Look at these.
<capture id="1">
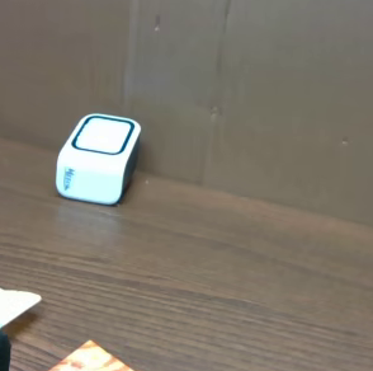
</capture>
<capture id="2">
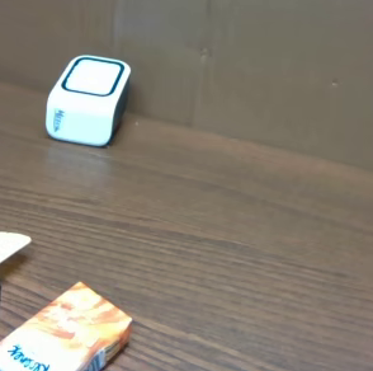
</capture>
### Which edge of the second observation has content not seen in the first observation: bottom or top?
bottom

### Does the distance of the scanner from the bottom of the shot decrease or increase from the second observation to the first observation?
decrease

